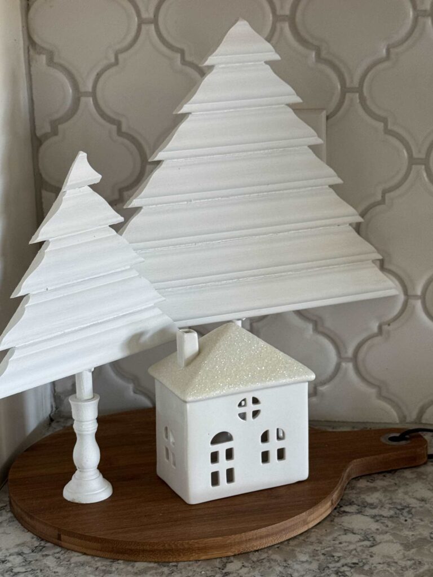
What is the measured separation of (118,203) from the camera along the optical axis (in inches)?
35.4

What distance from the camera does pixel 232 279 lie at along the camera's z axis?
81 cm

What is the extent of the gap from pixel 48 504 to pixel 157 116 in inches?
17.6

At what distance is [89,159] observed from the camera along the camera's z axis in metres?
0.89

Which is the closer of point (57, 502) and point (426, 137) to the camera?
point (57, 502)

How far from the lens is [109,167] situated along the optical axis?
89 cm

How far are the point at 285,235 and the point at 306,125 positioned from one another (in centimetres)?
12

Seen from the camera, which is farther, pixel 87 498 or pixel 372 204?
pixel 372 204

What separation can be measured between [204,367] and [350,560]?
21 cm

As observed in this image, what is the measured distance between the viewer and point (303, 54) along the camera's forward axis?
859 millimetres

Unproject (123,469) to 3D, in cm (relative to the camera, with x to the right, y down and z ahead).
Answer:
(-10, 19, 79)

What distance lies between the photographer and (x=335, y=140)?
87 centimetres

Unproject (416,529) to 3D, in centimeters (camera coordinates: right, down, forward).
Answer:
(19, 23, 70)

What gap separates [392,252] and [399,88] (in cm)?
19

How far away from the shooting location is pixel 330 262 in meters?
0.83

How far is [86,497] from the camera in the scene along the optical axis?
726 millimetres

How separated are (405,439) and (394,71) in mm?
419

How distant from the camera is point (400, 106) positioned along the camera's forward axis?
858 mm

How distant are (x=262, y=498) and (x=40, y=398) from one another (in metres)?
0.34

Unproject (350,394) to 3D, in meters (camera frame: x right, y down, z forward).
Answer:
(0.17, 0.13, 0.93)

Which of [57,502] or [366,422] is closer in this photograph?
[57,502]
